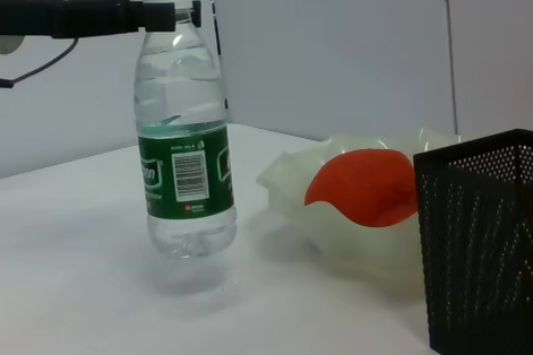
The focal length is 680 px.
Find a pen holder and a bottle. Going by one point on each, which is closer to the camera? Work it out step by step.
Pen holder: pixel (473, 183), depth ≈ 31.8 cm
Bottle: pixel (179, 102), depth ≈ 43.4 cm
Depths: 31.8 < 43.4
Closer: pen holder
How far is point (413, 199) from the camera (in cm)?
51.2
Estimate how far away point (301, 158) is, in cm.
59.3
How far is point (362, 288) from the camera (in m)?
0.455
